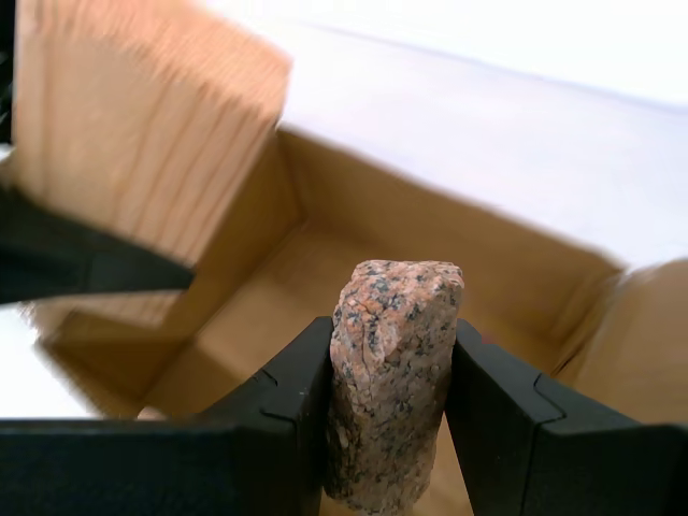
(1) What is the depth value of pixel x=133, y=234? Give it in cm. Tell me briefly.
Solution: From the lens, pixel x=133, y=234 is about 13.3cm away.
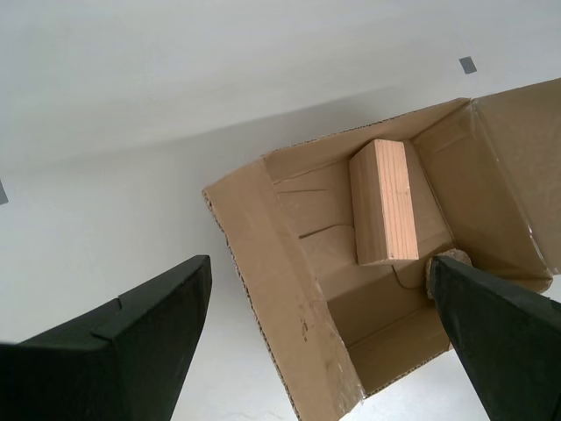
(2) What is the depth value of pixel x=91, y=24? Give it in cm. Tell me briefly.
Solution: From the lens, pixel x=91, y=24 is about 36.1cm away.
